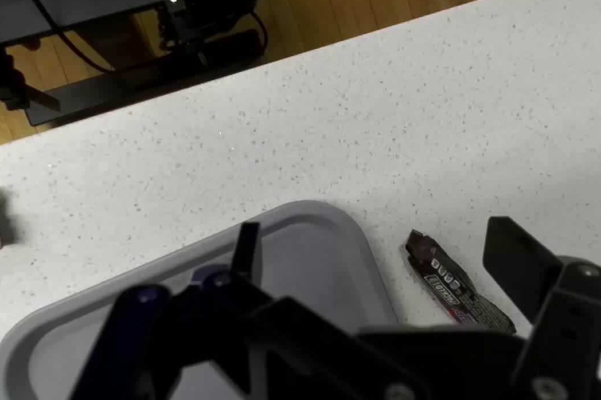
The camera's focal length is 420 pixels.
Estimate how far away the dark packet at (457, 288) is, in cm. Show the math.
Physical size ≈ 3.4 cm
Opposite edges: (441, 304), (469, 277)
Size in the image = √((469 - 441)² + (304 - 277)²) = 39 px
Distance = focal length × physical size / size in the image = 420 × 3.4 / 39 = 36.6 cm
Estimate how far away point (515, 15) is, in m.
0.384
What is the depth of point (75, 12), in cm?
39.8
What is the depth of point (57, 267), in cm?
32.4
